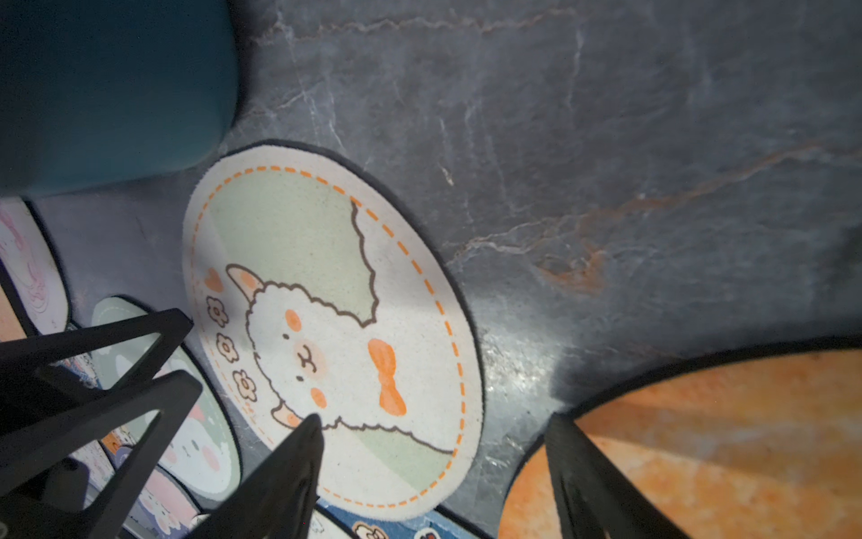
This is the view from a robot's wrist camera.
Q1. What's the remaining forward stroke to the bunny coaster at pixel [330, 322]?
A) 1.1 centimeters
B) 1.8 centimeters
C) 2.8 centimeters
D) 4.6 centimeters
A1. D)

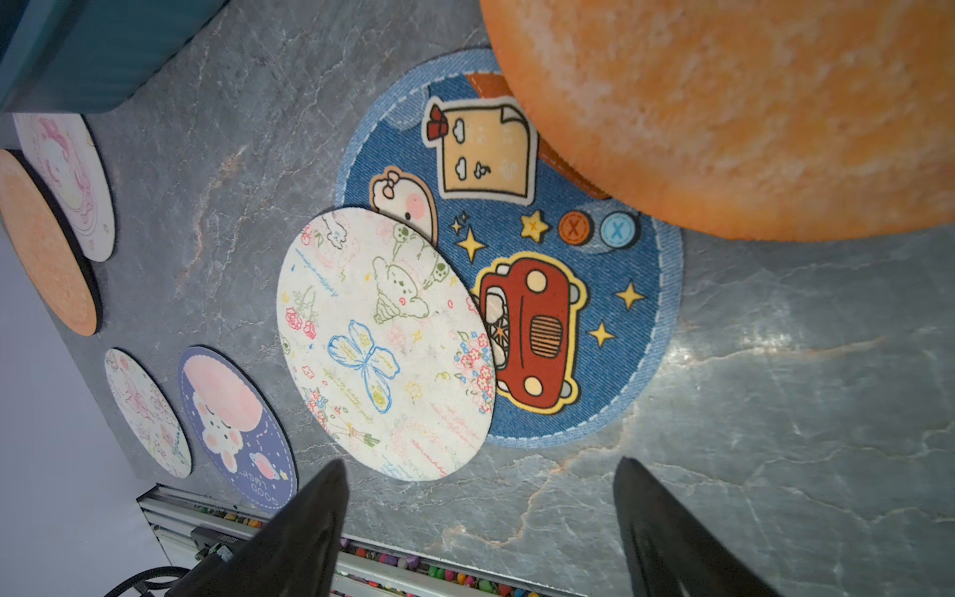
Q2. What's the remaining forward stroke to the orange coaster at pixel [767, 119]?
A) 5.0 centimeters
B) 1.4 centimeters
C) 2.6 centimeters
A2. A)

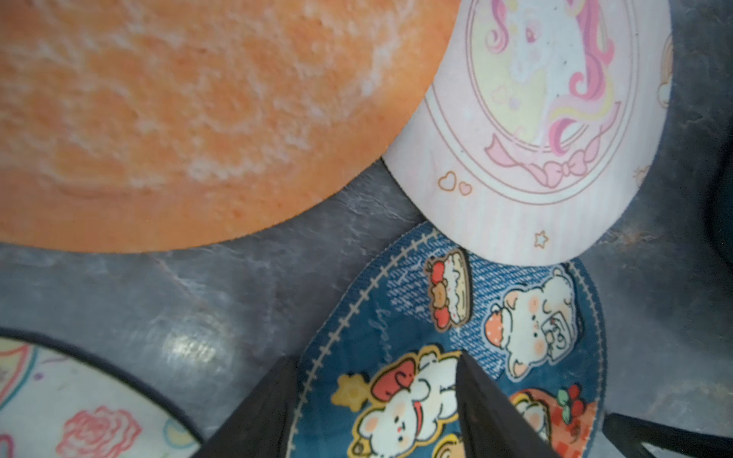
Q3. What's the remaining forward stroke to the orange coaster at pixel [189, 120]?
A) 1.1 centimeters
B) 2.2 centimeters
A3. B)

